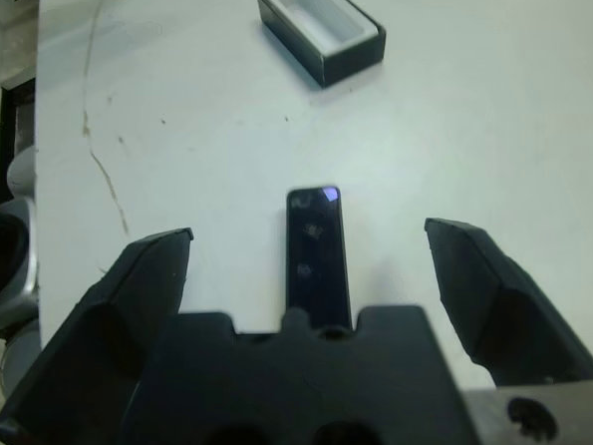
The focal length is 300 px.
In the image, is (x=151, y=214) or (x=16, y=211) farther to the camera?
(x=16, y=211)

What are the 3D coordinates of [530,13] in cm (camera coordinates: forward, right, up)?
(21.8, 17.3, 15.5)

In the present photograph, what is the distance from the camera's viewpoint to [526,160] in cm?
16.0

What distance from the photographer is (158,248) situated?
94 mm

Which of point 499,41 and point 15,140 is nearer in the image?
point 499,41

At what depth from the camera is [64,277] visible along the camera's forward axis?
0.168m

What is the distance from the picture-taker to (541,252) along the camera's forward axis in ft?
0.445

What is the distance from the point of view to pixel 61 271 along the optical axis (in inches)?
6.71

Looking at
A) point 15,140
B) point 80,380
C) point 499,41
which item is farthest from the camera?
point 15,140

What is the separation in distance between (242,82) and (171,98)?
0.178ft

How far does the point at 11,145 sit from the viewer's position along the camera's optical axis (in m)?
1.299

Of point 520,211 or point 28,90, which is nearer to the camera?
point 520,211

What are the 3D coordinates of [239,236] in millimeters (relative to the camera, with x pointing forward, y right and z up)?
(164, -31, -8)

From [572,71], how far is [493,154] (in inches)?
3.59

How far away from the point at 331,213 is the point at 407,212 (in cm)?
4.4

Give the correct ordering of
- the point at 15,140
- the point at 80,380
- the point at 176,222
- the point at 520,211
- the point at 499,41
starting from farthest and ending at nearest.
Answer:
the point at 15,140
the point at 499,41
the point at 176,222
the point at 520,211
the point at 80,380

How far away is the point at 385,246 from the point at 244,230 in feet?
0.250

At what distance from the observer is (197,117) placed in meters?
0.215

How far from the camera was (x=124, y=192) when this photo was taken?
19.1cm

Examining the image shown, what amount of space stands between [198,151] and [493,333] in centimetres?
18.6

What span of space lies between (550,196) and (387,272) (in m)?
0.094

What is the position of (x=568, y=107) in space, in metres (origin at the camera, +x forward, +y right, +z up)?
(0.173, 0.162, 0.069)

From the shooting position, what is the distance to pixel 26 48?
4.755 feet
